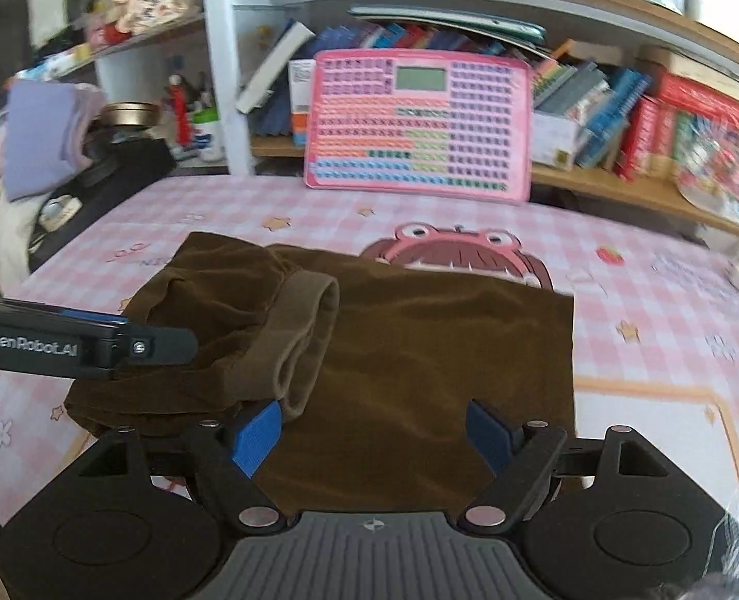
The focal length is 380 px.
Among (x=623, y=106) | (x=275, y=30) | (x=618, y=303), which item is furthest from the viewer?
(x=275, y=30)

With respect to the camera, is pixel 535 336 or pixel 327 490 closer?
pixel 327 490

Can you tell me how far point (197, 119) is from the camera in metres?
0.628

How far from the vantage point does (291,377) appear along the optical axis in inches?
8.45

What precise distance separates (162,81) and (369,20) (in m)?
0.644

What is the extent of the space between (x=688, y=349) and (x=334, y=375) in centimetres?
32.6

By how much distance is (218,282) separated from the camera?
269 millimetres

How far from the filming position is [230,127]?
21.89 inches

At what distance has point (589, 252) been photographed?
0.396 metres

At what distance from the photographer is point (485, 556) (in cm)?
4.5

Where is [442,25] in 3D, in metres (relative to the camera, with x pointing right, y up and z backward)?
(0.105, 0.402, -0.451)

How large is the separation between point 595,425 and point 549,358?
5.9 cm

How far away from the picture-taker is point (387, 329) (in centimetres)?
28.2

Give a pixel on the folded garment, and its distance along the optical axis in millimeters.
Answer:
(435,361), 258 millimeters

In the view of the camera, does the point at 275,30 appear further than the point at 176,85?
Yes

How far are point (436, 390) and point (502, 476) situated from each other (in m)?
0.175

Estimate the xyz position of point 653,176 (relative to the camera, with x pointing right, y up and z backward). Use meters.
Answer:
(0.495, 0.222, -0.515)

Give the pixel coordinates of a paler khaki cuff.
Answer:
(306, 346)

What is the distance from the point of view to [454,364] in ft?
0.837
